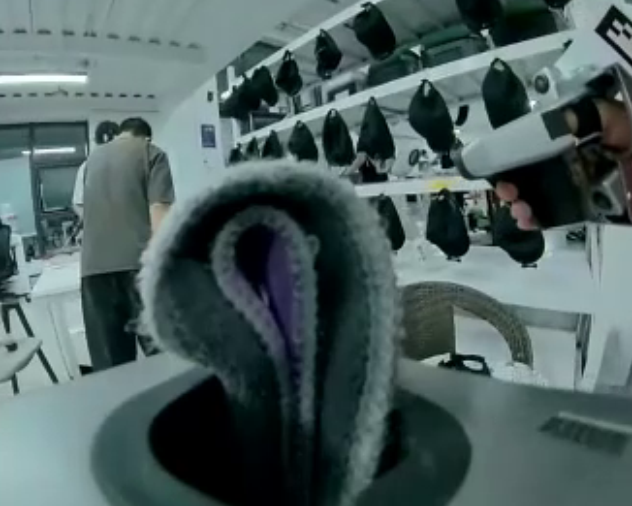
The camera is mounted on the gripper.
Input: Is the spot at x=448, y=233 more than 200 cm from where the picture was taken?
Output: No.
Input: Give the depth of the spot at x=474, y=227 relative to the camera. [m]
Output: 3.489 m.
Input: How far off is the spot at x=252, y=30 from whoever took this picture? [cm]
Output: 236.3 cm.
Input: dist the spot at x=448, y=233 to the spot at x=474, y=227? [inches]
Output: 112.8 in.
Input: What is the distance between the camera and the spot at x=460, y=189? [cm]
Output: 104.3 cm.
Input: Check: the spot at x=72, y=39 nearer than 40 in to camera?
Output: No.
